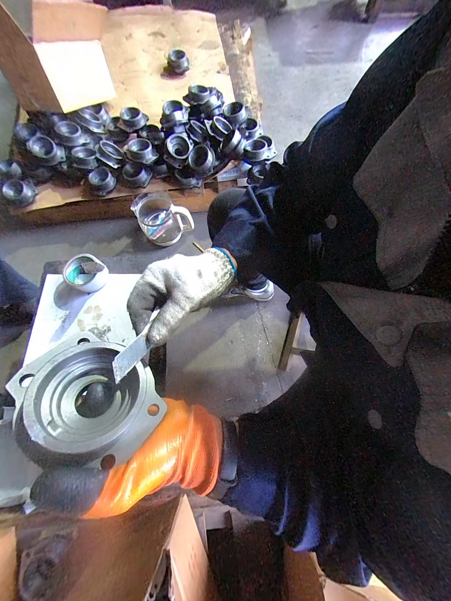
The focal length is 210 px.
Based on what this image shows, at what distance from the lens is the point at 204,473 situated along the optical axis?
0.19 meters

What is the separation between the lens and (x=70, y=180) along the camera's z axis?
0.90 metres

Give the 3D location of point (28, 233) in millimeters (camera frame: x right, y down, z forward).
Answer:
(-891, -301, 946)

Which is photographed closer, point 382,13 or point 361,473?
point 361,473

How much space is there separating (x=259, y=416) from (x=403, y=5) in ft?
8.21

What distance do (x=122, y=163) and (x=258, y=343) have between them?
90.3 cm

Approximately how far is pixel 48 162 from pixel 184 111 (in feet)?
1.96

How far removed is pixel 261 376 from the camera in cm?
76.0

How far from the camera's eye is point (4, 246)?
923mm

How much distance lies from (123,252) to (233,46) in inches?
57.12

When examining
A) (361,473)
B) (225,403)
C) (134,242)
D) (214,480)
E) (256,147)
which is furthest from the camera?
(134,242)

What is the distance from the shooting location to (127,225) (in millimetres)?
1034

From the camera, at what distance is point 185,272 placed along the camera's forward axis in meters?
0.21

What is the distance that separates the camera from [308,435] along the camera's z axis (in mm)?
311

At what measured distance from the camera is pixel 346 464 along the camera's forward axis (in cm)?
25.8

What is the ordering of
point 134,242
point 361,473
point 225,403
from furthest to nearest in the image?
point 134,242 > point 225,403 > point 361,473

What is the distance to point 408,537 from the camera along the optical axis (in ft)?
0.59

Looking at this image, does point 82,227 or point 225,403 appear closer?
point 225,403

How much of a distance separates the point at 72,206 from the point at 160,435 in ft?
3.49

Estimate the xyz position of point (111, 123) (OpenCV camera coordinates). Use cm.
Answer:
(-52.1, -81.3, 96.0)

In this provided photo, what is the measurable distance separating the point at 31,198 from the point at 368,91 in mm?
1168

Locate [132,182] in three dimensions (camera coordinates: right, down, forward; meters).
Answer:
(-0.383, -0.485, 0.860)

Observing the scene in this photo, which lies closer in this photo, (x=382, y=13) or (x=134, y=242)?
(x=134, y=242)
